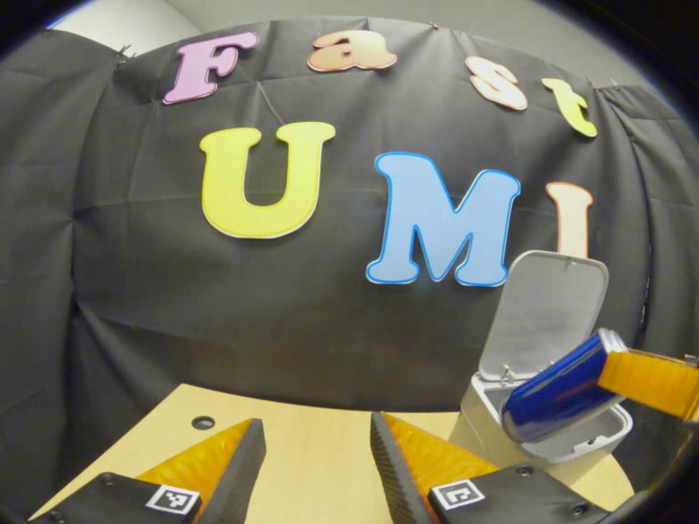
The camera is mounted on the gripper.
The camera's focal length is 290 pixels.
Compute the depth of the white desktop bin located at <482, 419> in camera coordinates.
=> 11.6 in.
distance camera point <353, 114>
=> 26.2 in.
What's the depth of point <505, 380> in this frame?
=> 14.6 in.
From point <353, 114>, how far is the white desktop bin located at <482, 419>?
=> 30.6 in.
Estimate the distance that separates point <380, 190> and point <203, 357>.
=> 27.5 in.
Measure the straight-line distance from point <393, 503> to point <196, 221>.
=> 29.8 in.
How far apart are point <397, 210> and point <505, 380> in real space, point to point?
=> 18.8 in.
